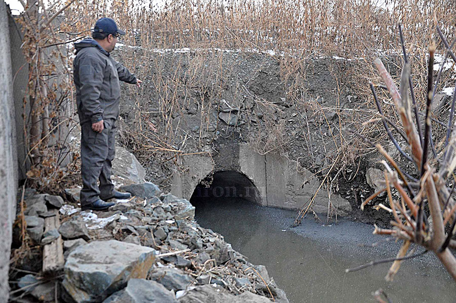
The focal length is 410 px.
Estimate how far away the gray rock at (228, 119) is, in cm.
765.2
